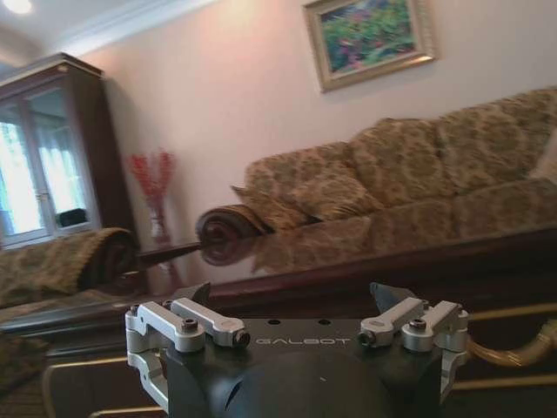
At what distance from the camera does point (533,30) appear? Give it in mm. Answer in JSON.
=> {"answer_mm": 2144}
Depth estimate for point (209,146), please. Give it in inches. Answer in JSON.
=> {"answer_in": 107.7}
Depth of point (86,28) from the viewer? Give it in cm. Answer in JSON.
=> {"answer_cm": 292.5}
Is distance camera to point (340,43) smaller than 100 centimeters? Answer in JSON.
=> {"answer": false}
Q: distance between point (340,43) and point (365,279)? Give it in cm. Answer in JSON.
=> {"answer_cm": 239.8}
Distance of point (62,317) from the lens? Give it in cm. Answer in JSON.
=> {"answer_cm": 56.2}
